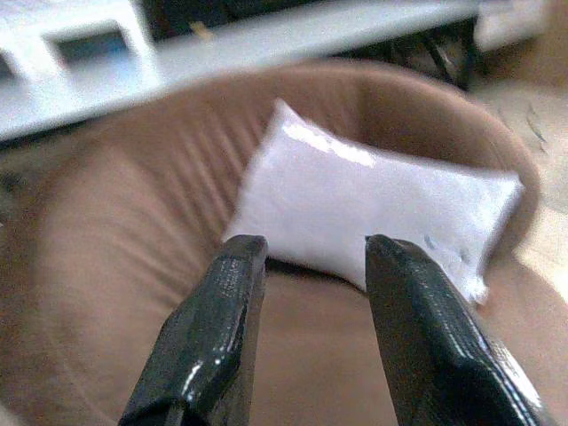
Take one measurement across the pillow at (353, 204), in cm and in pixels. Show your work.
True size ≈ 39.2 cm
Edges: (247, 172), (491, 247)
Apparent size = √((491 - 247)² + (247 - 172)²) = 255 px
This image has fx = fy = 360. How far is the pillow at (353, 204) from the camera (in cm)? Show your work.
Distance = focal length × true size / apparent size = 360 × 39.2 / 255 = 55.3 cm
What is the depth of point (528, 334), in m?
0.510
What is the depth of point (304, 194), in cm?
57.3
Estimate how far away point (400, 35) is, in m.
0.910
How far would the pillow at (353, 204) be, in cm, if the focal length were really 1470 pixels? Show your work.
Distance = focal length × true size / apparent size = 1470 × 39.2 / 255 = 226.0 cm
